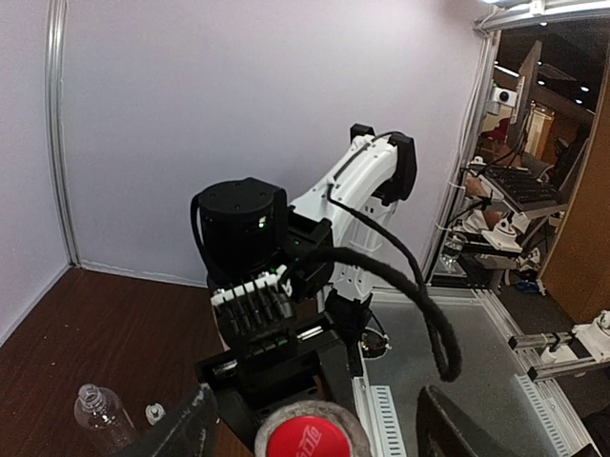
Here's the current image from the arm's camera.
the small bottle seen at <100, 413> horizontal side vs hand:
Left.
forward gap from fingertips along the tool axis to the small bottle seen at <100, 413>:
4.2 inches.
offset to the red cap, gripper frame:
0.1 inches to the left / 0.5 inches down / 0.2 inches back.
